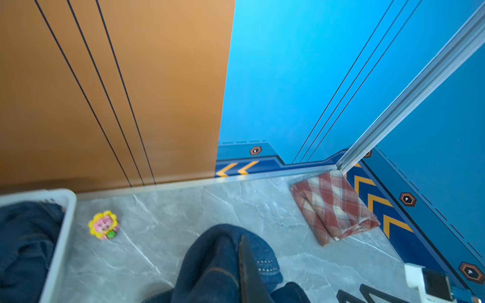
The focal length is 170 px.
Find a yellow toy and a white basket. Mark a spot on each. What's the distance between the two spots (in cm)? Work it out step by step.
Yellow toy: pixel (103, 224), depth ≈ 42.0 cm
White basket: pixel (63, 197), depth ≈ 39.4 cm
Offset in the image plane ≈ 10.2 cm
Depth offset = 42.0 − 39.4 = 2.6 cm
Distance = √(offset in the image plane² + depth offset²) = √(10.2² + 2.6²) = 10.5 cm
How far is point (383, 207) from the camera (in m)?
0.638
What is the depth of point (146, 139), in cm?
44.1
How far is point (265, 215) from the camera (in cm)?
55.8
